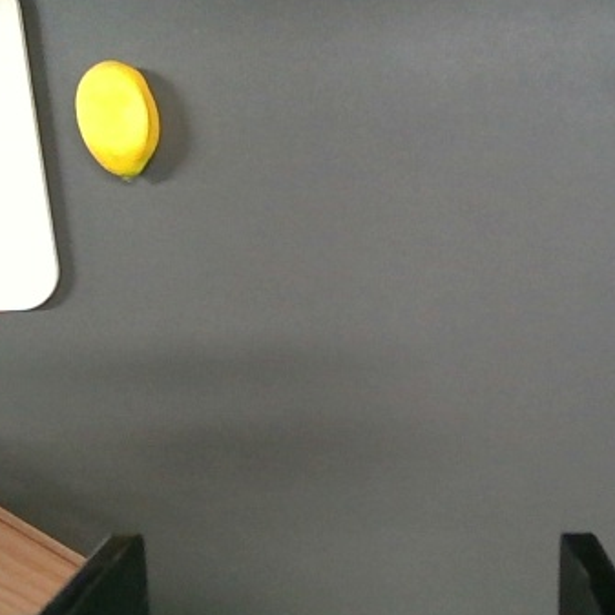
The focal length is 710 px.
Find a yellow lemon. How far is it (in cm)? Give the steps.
Location: (115, 103)
Edge pixels: (95, 64), (141, 172)
Span in pixels = √((141 - 95)² + (172 - 64)²) = 117 px
True span ≈ 8.3 cm
Depth = focal length × true span / span in pixels = 710 × 8.3 / 117 = 50.4 cm
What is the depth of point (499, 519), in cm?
62.9
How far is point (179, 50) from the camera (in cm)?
54.3
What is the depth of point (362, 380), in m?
0.602
